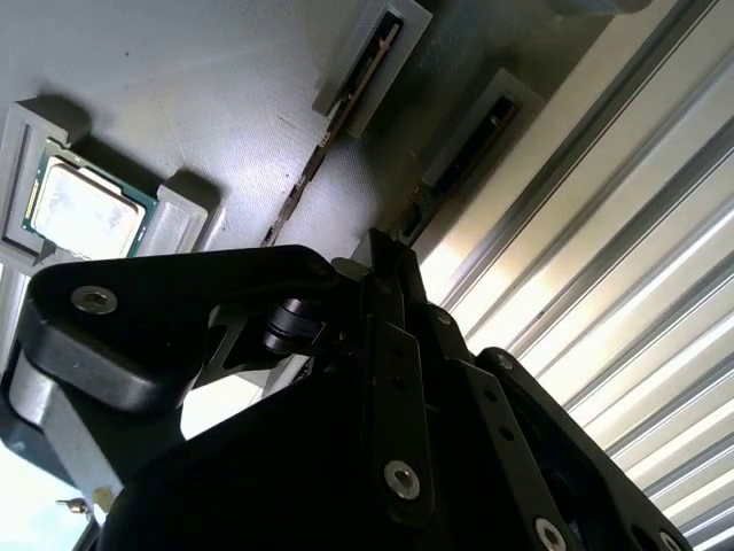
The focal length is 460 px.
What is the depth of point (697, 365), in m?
0.193
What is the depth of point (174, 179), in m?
0.150
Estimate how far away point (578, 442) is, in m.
0.091
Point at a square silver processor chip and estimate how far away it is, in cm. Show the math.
Pixel: (83, 212)
Edge pixels: (38, 194), (135, 235)
Size in the image = √((135 - 38)² + (235 - 194)²) = 105 px
Actual size ≈ 3.3 cm
Distance from the camera = focal length × actual size / size in the image = 460 × 3.3 / 105 = 14.5 cm
